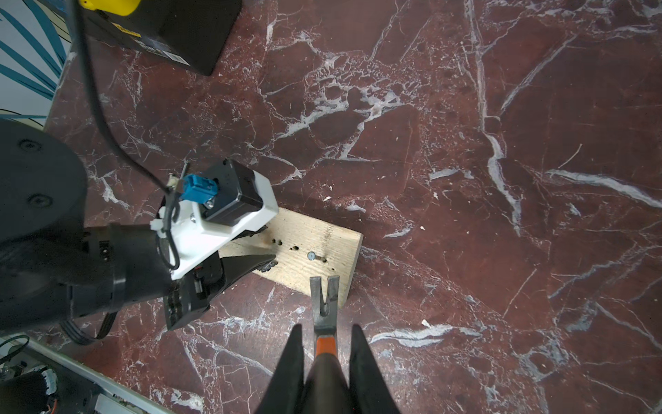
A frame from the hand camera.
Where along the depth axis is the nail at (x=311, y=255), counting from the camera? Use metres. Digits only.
0.26
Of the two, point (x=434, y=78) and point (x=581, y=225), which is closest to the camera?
point (x=581, y=225)
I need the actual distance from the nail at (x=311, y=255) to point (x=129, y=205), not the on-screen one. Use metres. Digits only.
0.34
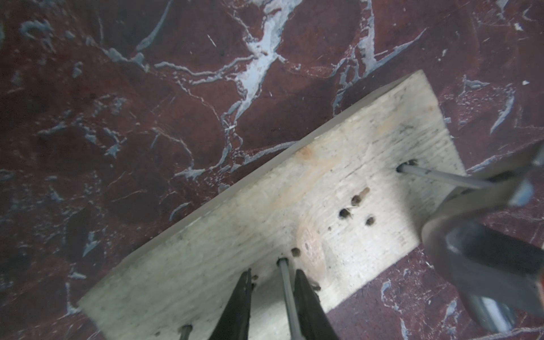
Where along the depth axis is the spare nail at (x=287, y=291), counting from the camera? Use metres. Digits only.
0.08
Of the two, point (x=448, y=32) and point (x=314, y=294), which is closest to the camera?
point (x=314, y=294)
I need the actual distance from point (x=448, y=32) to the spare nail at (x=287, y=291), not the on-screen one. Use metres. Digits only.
0.20
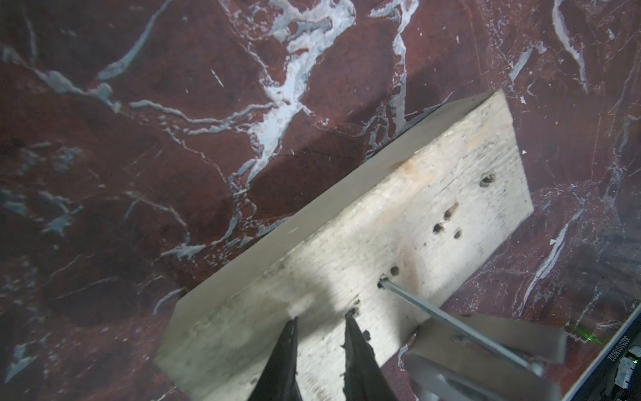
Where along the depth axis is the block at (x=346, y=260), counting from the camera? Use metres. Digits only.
0.10
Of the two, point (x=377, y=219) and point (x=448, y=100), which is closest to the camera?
point (x=377, y=219)
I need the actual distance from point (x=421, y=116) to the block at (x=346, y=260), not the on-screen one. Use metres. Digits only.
0.11
